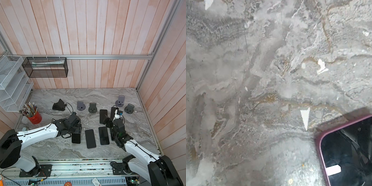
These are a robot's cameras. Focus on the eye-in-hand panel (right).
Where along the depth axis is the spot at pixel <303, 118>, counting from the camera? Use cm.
Around 17.4cm.
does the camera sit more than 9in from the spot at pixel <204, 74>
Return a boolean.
False
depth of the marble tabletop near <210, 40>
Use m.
Around 0.156m.
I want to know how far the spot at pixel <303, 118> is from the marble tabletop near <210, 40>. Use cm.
Around 10.8cm.
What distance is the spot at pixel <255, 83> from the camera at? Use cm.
Around 16.5cm.
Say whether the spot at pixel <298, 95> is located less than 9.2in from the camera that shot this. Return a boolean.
True
